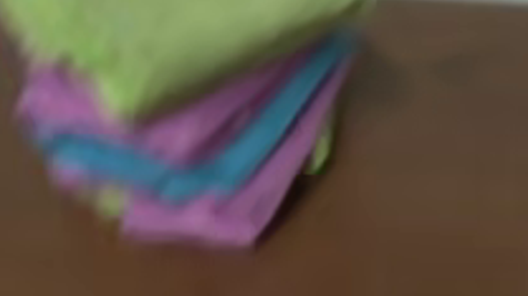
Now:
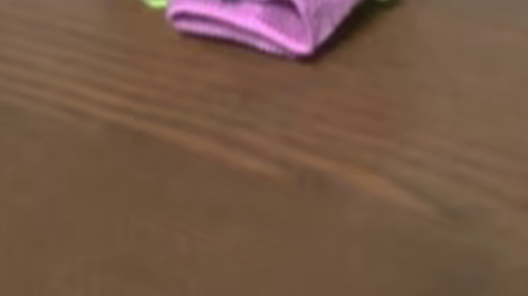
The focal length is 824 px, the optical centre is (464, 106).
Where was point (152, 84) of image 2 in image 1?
[120, 295]
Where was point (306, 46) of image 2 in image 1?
[249, 239]
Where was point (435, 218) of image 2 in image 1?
out of view
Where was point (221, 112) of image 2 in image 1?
out of view
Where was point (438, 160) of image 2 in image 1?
out of view
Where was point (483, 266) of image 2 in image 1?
out of view
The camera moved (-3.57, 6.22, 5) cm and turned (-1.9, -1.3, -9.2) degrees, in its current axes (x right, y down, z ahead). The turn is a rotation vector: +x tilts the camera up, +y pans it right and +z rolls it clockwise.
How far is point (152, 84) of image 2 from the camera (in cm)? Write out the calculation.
Match in image 1: (120, 295)
Lens distortion: small
With the camera's turn undone = (120, 295) rotated by (1.9, 1.3, 9.2) degrees = (120, 210)
Shift in y = 210 − 84 = 126 px
Pixels from centre = 210 − 106 = 104 px
Depth = (focal length × move down − pixels from centre × move ahead) ÷ shift = (824 × 6.22 − 104 × 5) ÷ 126 = (5125.28 − 520) ÷ 126 = 4605.28 ÷ 126 = 36.5 cm
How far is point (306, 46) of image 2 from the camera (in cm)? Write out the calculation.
Match in image 1: (249, 239)
Lens distortion: small
With the camera's turn undone = (249, 239) rotated by (1.9, 1.3, 9.2) degrees = (254, 176)
Shift in y = 176 − 46 = 130 px
Pixels from centre = 176 − 106 = 70 px
Depth = (focal length × move down − pixels from centre × move ahead) ÷ shift = (824 × 6.22 − 70 × 5) ÷ 130 = (5125.28 − 350) ÷ 130 = 4775.28 ÷ 130 = 36.7 cm
